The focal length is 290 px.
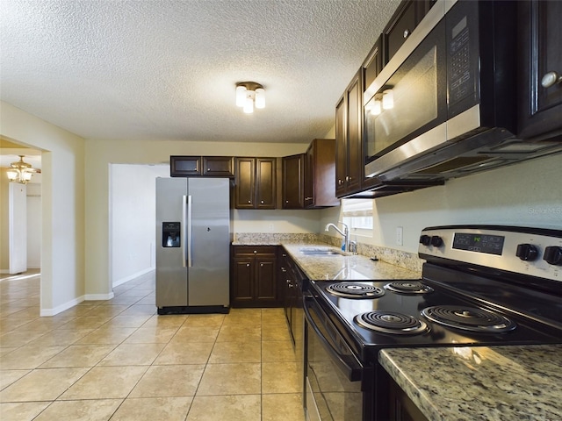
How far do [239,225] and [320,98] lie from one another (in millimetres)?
2436

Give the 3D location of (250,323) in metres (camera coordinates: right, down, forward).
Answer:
(-0.36, 1.34, 3.45)

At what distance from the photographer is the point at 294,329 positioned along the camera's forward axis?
255cm

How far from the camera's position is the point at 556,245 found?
86 cm

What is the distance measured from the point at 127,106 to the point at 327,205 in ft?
8.04

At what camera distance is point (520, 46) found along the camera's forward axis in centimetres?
72

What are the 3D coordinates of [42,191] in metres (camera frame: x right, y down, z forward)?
(-3.02, -0.24, 3.68)

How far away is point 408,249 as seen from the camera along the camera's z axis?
1.96 m

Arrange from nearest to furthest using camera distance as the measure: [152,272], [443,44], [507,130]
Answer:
[507,130] < [443,44] < [152,272]

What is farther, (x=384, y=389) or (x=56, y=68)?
(x=56, y=68)

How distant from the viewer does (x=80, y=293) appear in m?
4.25

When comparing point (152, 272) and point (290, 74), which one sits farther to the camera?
point (152, 272)

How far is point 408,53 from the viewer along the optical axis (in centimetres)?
108

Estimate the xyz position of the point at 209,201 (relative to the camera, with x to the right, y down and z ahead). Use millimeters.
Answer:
(-962, -124, 3900)

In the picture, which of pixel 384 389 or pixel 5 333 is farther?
pixel 5 333

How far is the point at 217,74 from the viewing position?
2.42 m

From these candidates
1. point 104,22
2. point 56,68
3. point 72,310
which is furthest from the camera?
point 72,310

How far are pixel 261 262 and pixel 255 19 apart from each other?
9.76ft

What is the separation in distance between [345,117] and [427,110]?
1.23 metres

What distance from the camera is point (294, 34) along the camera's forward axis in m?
1.90

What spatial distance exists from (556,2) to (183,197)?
3745 mm

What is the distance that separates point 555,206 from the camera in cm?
96

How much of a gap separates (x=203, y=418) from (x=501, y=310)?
1.75 meters
